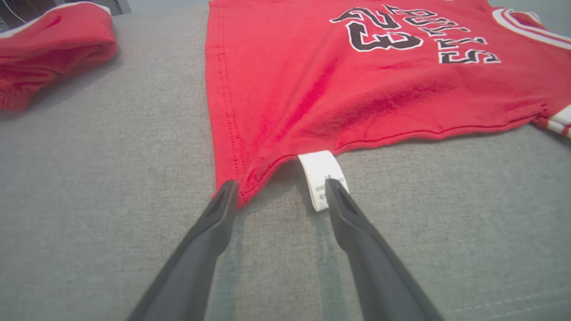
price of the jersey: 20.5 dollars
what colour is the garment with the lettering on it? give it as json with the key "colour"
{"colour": "red"}
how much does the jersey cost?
20.5 dollars
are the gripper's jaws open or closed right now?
open
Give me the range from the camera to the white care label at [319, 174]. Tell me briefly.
Approximately 12.1cm.
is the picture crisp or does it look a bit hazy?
it looks a bit hazy and washed out, with soft detail.
